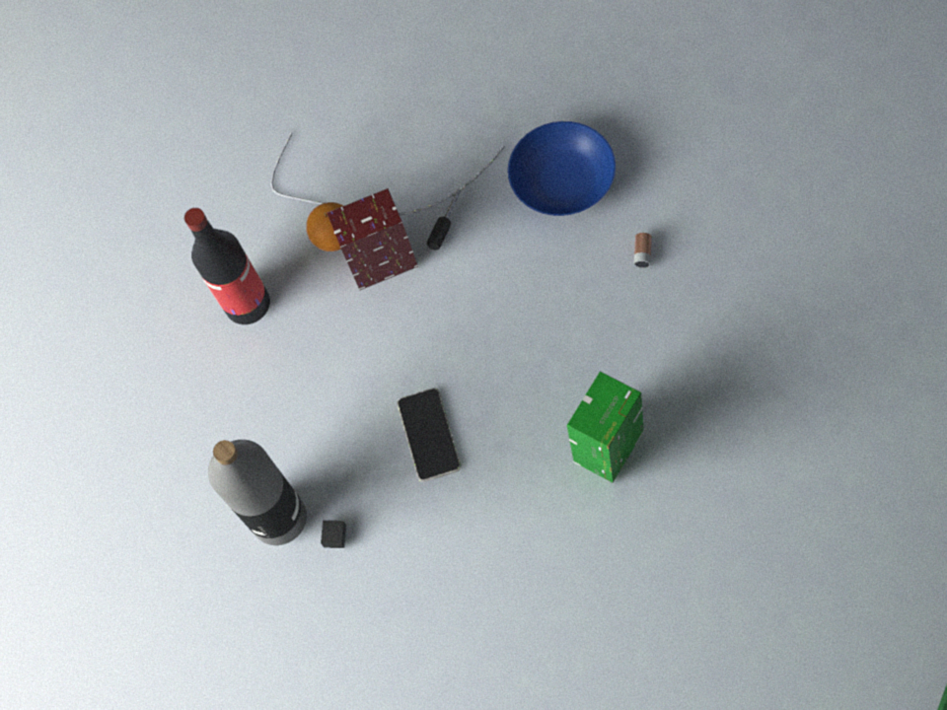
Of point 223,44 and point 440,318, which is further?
point 223,44

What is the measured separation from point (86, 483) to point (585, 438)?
2.617ft

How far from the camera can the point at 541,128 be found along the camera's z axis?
2525 mm

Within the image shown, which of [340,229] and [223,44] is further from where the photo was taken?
[223,44]

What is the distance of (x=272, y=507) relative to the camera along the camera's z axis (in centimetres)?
220.8

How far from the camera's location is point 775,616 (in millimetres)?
2217

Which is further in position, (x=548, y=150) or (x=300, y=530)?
(x=548, y=150)

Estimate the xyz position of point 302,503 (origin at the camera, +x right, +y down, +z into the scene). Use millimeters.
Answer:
(-257, 223, 2344)

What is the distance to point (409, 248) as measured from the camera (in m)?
2.44

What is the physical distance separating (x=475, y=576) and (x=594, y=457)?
0.820ft

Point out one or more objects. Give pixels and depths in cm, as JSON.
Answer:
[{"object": "box", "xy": [606, 426], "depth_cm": 218.4}, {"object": "block", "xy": [333, 533], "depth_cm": 231.9}]

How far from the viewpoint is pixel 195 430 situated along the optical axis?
2.44m

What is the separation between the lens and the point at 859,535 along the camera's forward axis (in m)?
2.25

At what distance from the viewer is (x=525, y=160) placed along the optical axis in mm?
2529

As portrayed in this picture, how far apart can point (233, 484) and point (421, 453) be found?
354 millimetres

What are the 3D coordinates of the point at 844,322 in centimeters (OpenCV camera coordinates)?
(56.6, -4.9, 237.6)

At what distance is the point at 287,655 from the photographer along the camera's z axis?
2.28m

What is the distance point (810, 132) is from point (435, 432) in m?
0.78
